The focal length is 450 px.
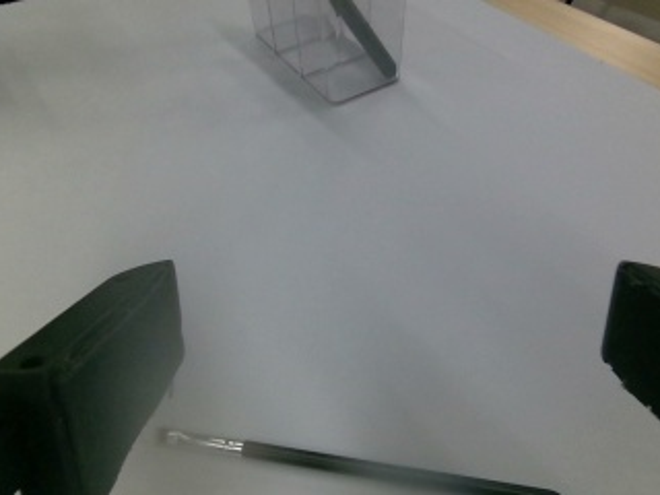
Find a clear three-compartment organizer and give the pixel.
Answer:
(333, 40)

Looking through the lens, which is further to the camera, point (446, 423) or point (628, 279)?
point (446, 423)

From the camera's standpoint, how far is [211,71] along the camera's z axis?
1.113 ft

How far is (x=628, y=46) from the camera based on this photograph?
0.367m

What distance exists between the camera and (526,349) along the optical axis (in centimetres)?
18.8

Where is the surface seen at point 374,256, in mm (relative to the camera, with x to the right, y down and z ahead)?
(23, 5, 224)

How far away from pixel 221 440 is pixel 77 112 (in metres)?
0.257

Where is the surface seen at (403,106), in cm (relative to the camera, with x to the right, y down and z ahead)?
(5.0, -9.5, 29.8)

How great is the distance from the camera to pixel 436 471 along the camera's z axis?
162 millimetres

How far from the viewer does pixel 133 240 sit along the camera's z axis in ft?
0.793

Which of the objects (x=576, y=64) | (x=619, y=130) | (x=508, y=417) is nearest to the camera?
(x=508, y=417)

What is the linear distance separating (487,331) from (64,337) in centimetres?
17.1

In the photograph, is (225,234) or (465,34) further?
(465,34)

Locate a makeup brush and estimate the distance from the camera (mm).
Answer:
(370, 36), 280 mm

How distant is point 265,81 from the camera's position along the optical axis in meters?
0.326

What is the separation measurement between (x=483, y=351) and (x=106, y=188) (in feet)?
0.741

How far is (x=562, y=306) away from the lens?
0.199 meters

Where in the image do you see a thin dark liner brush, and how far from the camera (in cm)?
(349, 463), 16.4 cm

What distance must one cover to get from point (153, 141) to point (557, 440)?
0.275 metres

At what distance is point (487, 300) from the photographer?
204 mm
